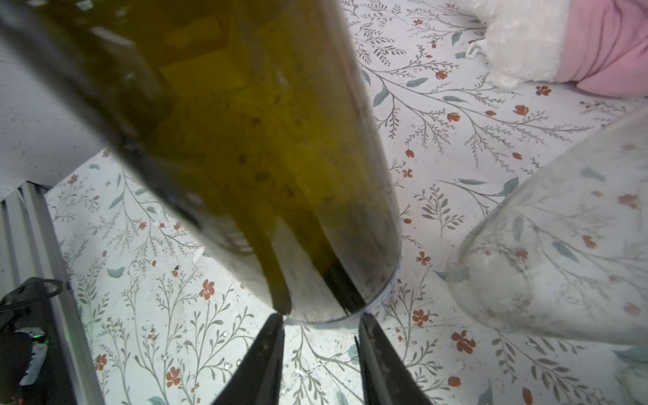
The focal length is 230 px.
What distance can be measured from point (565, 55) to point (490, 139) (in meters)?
0.09

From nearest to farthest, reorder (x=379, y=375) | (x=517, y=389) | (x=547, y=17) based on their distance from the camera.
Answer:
(x=379, y=375) → (x=517, y=389) → (x=547, y=17)

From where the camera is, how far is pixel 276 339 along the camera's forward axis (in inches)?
3.16

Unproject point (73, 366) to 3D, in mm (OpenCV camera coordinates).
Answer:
(-269, 170, 246)

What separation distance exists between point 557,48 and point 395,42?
21.0 cm

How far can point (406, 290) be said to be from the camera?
0.22 metres

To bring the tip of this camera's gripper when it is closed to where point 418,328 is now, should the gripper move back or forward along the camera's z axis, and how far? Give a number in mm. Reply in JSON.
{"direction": "forward", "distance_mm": 107}

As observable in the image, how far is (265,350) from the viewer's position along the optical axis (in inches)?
2.86

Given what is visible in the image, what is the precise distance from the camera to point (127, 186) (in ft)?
1.16

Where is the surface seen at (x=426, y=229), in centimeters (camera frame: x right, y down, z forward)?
(11.0, 3.0, 23.7)

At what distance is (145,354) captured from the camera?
239mm

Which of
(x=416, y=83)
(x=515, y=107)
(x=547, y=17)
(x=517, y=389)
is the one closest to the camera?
(x=517, y=389)

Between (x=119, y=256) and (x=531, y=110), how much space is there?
1.789ft

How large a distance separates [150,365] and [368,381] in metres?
0.26

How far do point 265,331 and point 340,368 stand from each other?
15.8 centimetres

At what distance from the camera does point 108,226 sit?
1.066 feet

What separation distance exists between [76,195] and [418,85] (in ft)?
1.83

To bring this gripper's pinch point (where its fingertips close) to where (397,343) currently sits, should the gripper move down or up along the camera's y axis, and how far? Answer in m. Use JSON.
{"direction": "down", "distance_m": 0.070}

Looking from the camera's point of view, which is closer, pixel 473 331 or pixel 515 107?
pixel 473 331

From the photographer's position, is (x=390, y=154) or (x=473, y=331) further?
(x=390, y=154)

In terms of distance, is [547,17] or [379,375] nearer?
[379,375]

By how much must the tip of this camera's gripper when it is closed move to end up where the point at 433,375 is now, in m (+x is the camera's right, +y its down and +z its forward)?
(0.092, 0.085, 0.091)

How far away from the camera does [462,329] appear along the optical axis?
196 mm

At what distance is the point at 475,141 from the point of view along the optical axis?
0.27 meters

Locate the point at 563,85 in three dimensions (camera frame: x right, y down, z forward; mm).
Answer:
(297, -128, 278)

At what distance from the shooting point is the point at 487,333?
191 mm

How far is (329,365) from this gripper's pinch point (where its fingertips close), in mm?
141
